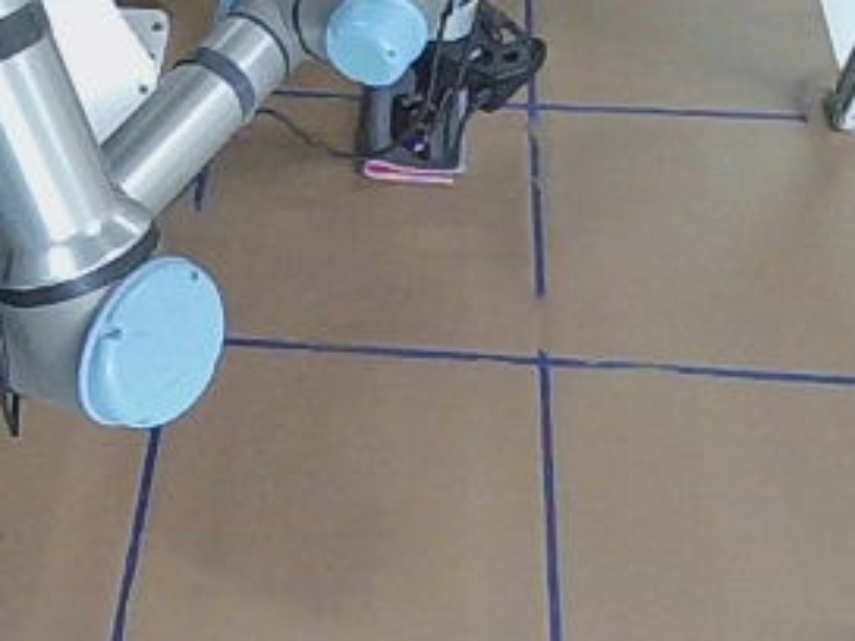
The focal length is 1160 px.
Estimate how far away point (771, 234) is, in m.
1.341
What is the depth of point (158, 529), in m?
1.120
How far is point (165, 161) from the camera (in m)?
0.947
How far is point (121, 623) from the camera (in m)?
1.065
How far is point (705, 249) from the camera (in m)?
1.327
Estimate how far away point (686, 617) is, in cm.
106.9
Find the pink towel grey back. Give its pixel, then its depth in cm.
(385, 168), 139.1 cm
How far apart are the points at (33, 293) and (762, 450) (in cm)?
77.7
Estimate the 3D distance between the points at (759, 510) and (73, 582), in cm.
66.3
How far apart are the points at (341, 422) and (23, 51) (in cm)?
59.6
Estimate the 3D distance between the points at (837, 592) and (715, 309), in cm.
34.1
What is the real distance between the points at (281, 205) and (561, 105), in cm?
39.1
